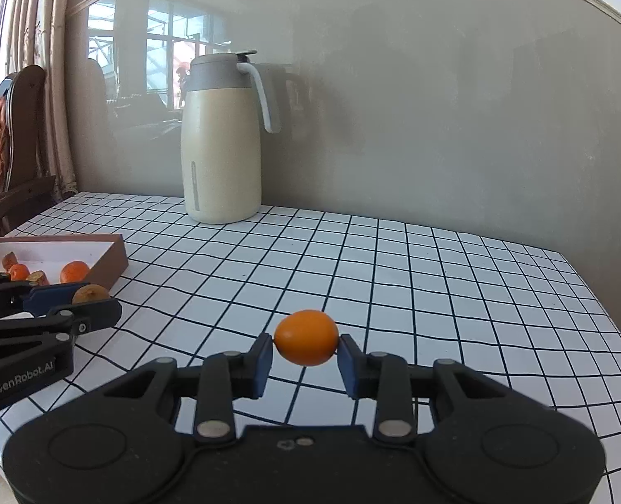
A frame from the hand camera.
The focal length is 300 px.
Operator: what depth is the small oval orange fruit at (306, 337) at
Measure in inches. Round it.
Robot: It's roughly 5 in from the lens.
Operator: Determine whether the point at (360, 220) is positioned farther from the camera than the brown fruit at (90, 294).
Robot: yes
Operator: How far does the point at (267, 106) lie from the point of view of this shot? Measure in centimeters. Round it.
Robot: Roughly 40 cm.
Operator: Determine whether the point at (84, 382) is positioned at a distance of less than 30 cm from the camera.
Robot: yes
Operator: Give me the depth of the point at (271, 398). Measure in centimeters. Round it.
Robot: Approximately 21 cm.
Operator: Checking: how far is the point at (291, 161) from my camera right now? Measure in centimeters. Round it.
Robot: Its depth is about 55 cm.
